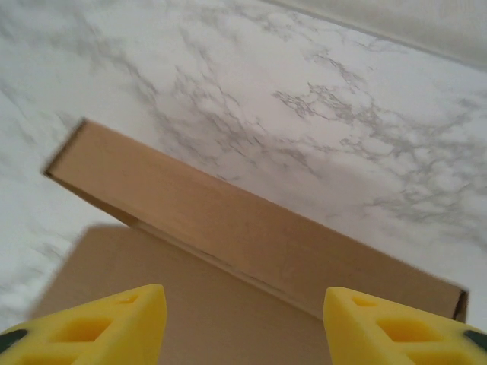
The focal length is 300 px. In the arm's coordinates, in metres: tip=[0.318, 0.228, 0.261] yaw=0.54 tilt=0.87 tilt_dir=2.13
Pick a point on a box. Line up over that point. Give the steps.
Box: at (246, 268)
Where the gripper would land: (252, 317)
Offset right in the picture ≈ -0.002 m
Offset up in the picture ≈ 0.026 m
Picture right, in the arm's axes = (cos(yaw), sin(yaw)) = (cos(0.54), sin(0.54)) = (0.858, 0.514)
Picture up, in the arm's axes = (-sin(yaw), cos(yaw)) = (-0.514, 0.858)
Move = offset right × picture right + offset up × picture up = -0.002 × (0.858, 0.514) + 0.026 × (-0.514, 0.858) = (-0.015, 0.021) m
Target = tip + move = (0.318, 0.228) + (-0.015, 0.021) = (0.303, 0.249) m
Length of the move = √((-0.015)² + 0.021²) = 0.026 m
Lined up before moving (within 0.02 m)? 0.026 ≥ 0.02, so no
